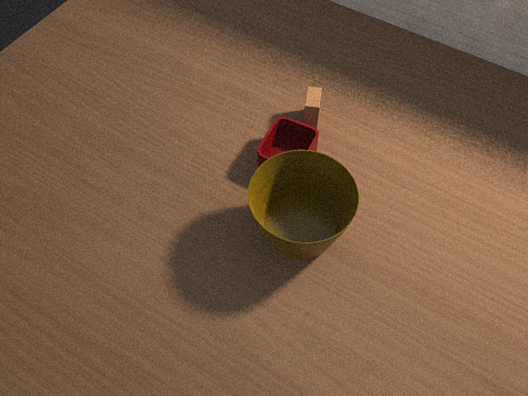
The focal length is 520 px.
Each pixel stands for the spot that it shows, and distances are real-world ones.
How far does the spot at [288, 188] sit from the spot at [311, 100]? about 203 mm
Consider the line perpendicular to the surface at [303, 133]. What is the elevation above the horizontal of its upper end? about 0 degrees
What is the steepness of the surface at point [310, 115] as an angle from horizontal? about 90 degrees
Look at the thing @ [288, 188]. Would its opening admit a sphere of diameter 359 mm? no
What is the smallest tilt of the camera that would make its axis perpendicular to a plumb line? about 57 degrees
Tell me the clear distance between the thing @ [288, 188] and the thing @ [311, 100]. about 157 mm
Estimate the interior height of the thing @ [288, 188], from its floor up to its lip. about 111 mm
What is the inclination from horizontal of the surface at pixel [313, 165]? about 77 degrees
